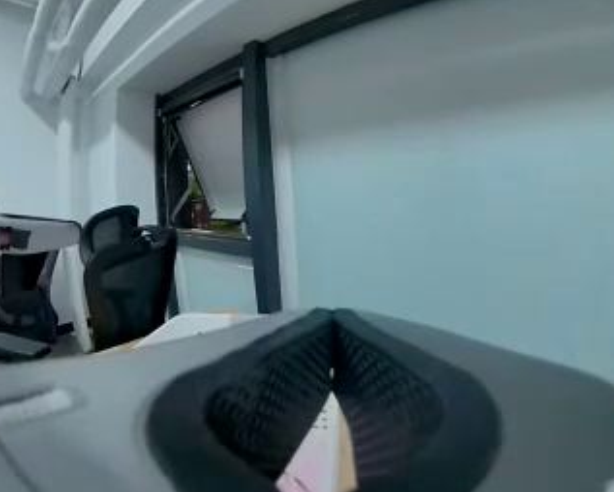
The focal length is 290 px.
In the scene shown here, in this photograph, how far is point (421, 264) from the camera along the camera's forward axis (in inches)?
38.65

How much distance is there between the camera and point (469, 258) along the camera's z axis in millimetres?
880

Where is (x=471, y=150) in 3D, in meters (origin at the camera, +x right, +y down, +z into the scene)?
(0.515, -0.278, 0.791)

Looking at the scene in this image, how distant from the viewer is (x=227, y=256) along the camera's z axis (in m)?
1.58

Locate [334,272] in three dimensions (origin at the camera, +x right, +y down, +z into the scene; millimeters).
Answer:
(108, 107, 1204)

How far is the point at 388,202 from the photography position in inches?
39.43

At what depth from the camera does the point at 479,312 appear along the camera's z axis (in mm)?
901

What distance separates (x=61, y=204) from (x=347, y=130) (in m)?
2.17

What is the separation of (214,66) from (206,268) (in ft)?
3.73

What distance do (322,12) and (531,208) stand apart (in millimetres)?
1019

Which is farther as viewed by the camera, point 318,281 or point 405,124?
point 318,281

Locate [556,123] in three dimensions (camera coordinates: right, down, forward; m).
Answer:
(0.725, -0.311, 0.619)

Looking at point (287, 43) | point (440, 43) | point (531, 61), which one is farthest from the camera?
point (287, 43)

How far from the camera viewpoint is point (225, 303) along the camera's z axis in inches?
66.36

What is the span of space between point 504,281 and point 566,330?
0.26 metres

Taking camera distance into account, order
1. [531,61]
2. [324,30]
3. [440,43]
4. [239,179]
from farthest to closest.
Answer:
[239,179] > [324,30] > [440,43] > [531,61]

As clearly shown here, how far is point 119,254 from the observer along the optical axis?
77.7cm

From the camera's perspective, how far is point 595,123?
1.810 feet

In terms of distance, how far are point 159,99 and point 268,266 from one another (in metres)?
1.37

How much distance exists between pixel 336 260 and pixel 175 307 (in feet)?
4.45

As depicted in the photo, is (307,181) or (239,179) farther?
(239,179)

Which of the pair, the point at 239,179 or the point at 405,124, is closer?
the point at 405,124

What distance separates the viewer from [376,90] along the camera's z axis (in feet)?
3.03
